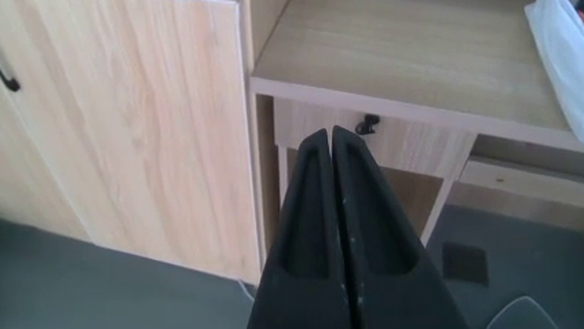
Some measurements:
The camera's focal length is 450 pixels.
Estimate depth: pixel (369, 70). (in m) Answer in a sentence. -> The range from the camera to pixel (369, 70) is 0.551 metres.
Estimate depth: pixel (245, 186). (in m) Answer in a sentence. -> The range from the camera to pixel (245, 186) is 0.691 metres.
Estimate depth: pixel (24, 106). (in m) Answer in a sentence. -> The range from the camera to pixel (24, 106) is 0.671 metres.
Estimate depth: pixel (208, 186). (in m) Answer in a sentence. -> The range from the camera to pixel (208, 186) is 0.711 metres.
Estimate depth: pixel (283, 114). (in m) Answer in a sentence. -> The range from the camera to pixel (283, 114) is 0.582 metres.
